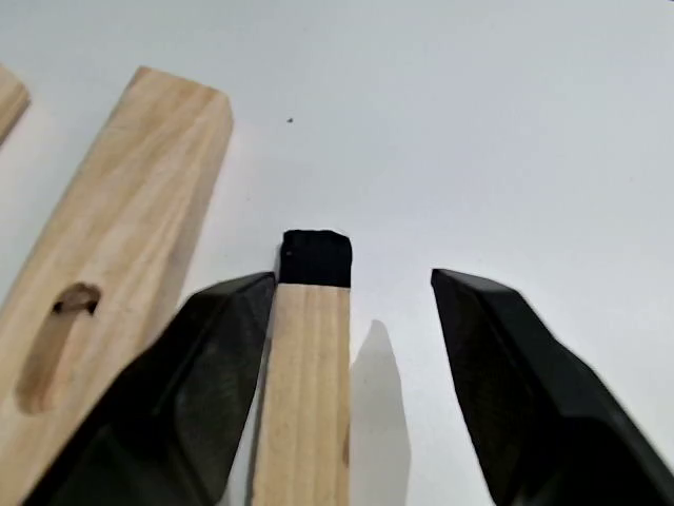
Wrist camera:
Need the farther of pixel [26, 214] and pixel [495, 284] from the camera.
Pixel [26, 214]
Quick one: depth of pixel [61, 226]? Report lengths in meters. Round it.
0.10 meters
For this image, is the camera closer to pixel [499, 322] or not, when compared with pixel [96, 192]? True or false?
True
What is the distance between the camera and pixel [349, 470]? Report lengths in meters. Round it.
0.09 meters
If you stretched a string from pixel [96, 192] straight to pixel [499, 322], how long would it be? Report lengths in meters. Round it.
0.13 meters
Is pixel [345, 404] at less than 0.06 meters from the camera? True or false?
False
